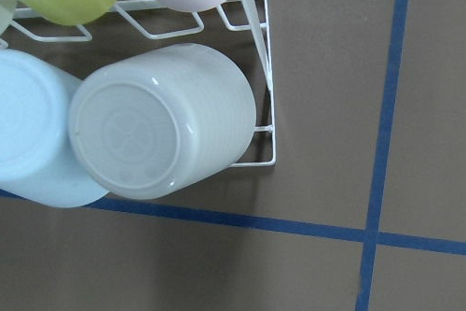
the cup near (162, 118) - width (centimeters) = 5.9
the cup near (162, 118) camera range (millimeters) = 173
